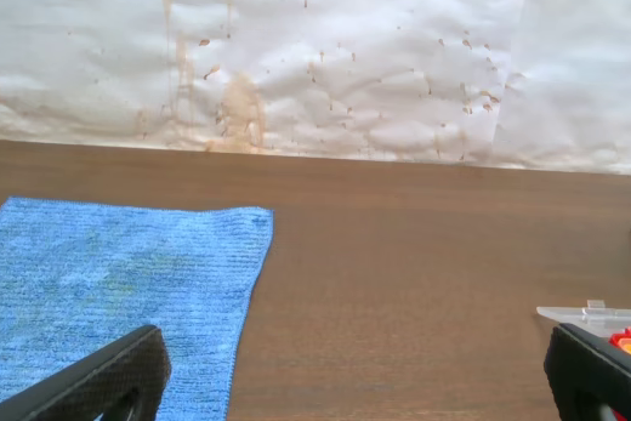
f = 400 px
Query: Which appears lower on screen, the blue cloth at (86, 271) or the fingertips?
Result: In the camera image, the fingertips appear lower than the blue cloth at (86, 271).
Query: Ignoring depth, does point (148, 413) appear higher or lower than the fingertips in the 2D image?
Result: Point (148, 413) is lower in the 2D image.
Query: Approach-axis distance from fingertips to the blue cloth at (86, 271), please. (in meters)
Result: 0.204 m or so.
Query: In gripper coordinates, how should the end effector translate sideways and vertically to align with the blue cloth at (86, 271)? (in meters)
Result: The gripper should go 0.251 m left and 0.139 m down.
